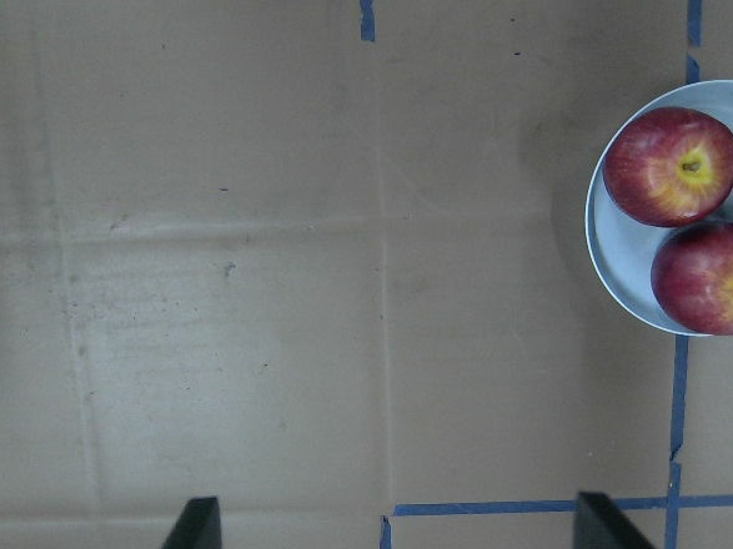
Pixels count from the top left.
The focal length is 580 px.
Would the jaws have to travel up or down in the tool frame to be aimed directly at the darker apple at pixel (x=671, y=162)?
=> Up.
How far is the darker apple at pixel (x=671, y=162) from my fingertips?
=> 12.2 inches.
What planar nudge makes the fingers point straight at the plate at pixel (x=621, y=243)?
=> Right: 7.3 inches, up: 2.8 inches.
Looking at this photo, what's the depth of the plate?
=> 16.9 inches.
